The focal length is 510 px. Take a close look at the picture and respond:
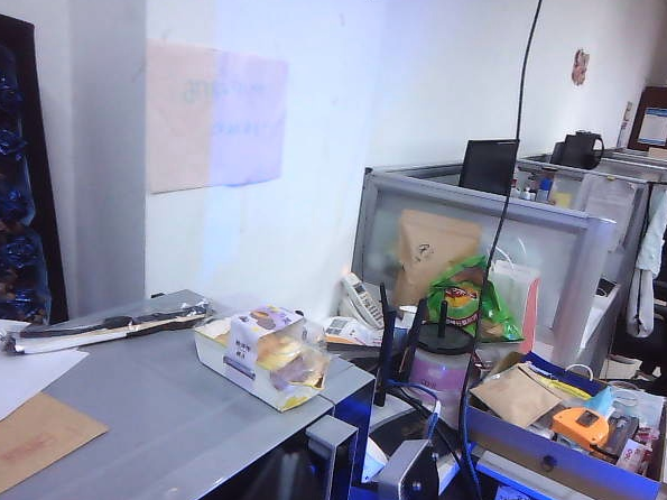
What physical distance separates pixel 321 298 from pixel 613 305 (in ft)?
4.976

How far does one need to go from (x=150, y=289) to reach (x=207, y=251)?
120 millimetres

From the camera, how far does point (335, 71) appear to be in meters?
1.044

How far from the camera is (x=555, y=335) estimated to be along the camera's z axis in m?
1.191

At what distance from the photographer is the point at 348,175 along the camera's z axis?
3.869 feet

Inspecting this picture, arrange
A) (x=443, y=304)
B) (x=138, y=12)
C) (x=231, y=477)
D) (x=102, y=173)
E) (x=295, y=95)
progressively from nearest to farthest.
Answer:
1. (x=231, y=477)
2. (x=138, y=12)
3. (x=102, y=173)
4. (x=295, y=95)
5. (x=443, y=304)

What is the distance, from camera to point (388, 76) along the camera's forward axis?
1.445 meters

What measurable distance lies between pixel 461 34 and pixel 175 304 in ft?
4.841

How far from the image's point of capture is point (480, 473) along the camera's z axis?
860 mm

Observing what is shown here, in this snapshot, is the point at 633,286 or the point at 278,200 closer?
the point at 278,200

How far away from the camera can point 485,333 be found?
111.0 cm

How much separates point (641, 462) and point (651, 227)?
163.4 cm

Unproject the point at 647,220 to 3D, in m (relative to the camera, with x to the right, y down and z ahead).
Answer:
(1.324, -0.125, 2.144)

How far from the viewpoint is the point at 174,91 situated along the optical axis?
2.453ft

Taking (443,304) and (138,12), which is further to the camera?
(443,304)

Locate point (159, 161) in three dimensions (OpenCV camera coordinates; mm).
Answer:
(-257, -130, 759)

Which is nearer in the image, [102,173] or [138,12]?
[138,12]

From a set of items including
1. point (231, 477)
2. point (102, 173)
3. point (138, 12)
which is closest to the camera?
point (231, 477)

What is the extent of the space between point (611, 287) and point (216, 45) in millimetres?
1902

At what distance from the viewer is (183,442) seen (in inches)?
16.47

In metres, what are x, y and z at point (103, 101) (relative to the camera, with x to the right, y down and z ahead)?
(-0.345, -0.223, 0.773)

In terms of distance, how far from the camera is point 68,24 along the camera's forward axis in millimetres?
787

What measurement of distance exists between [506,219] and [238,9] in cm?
76.3
